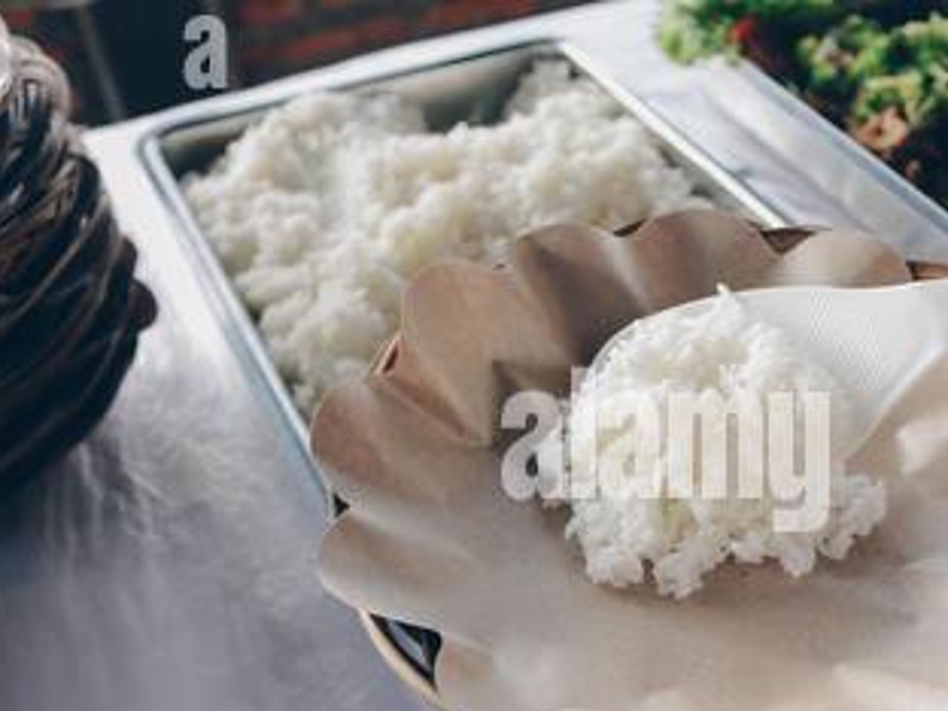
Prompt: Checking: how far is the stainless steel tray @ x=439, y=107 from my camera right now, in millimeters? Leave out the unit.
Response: 1031

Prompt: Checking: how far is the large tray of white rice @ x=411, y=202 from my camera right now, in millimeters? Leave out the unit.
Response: 924

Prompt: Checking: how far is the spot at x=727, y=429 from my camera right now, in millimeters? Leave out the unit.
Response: 722

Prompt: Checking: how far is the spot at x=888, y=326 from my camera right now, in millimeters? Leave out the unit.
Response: 731

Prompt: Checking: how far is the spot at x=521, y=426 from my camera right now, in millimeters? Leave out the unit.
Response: 756

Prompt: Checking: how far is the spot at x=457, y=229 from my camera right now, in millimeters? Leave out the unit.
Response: 899

